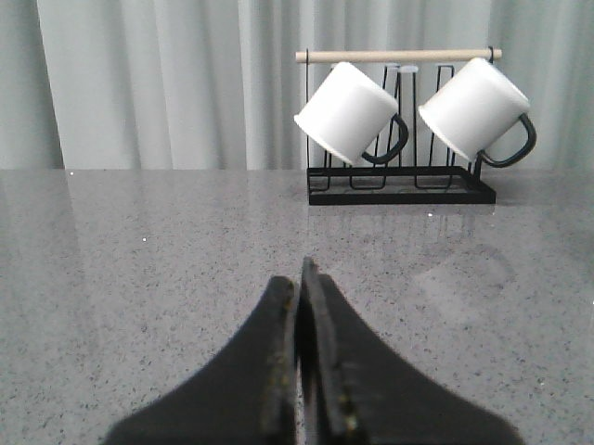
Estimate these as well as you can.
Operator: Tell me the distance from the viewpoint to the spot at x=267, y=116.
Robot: 27.8 in
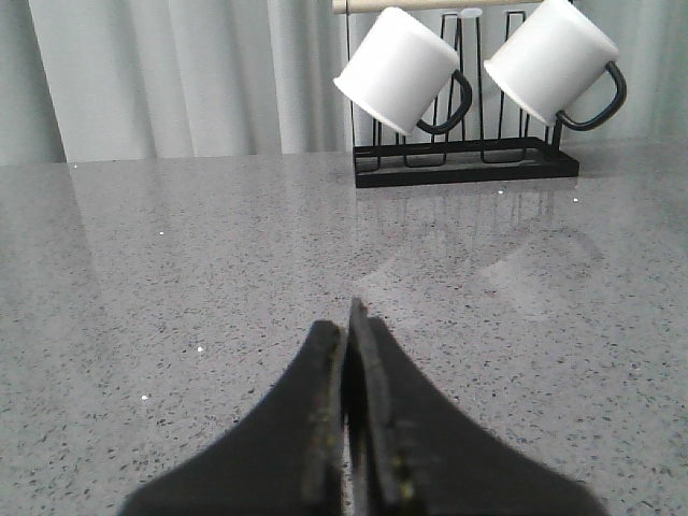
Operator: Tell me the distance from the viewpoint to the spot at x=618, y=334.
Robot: 11.0 in
